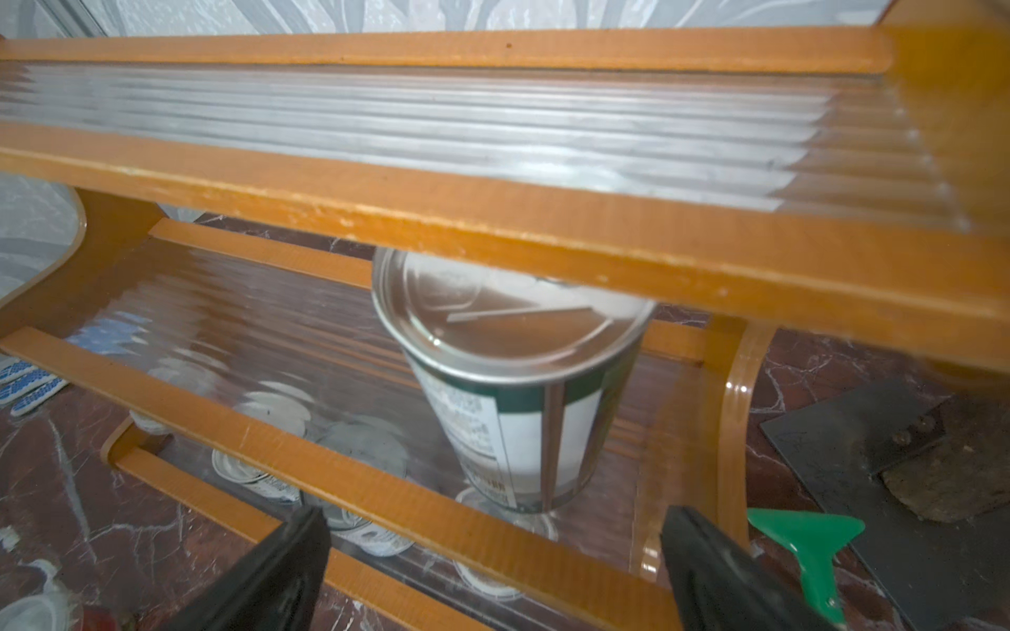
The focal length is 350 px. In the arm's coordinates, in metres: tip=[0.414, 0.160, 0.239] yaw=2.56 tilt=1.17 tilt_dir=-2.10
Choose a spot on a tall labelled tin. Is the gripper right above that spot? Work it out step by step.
Tall labelled tin: pixel (519, 393)
Going straight down, the gripper lands at: (515, 564)
Error right in the picture ~ 0.010 m
Error up in the picture ~ 0.015 m
Picture right, in the arm's axes = (cos(yaw), sin(yaw)) = (cos(2.56), sin(2.56)) = (-0.836, 0.549)
Picture up, in the arm's axes = (-sin(yaw), cos(yaw)) = (-0.549, -0.836)
Move = error right * picture right + error up * picture up = 0.010 * (-0.836, 0.549) + 0.015 * (-0.549, -0.836) = (-0.017, -0.007) m
Target = tip + move = (0.414, 0.160) + (-0.017, -0.007) = (0.397, 0.153) m
Length of the move = sqrt((-0.017)**2 + (-0.007)**2) = 0.018 m
Lined up (within 0.02 m)? 0.018 < 0.02, so yes
